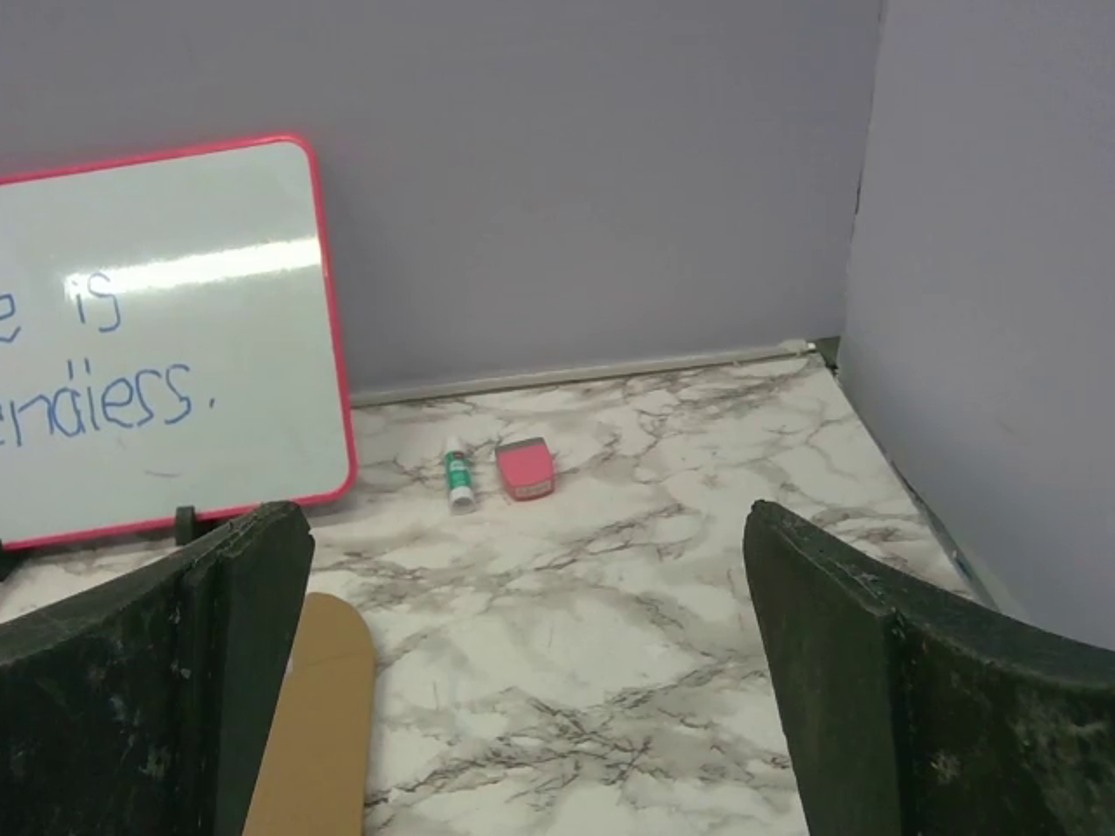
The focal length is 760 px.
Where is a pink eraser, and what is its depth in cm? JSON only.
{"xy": [527, 465], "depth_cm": 61.4}
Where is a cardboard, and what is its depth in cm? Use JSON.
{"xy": [312, 775], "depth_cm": 43.7}
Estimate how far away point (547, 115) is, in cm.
62.5
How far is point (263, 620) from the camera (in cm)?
12.6
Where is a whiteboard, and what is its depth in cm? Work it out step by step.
Pixel: (75, 338)
Edges: (46, 175), (100, 533)
Span in pixels = √((100 − 46)² + (533 − 175)²) = 362 px
Real span ≈ 29.3 cm
Distance = focal length × real span ÷ span in pixels = 760 × 29.3 ÷ 362 = 61.5 cm
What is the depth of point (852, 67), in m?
0.617
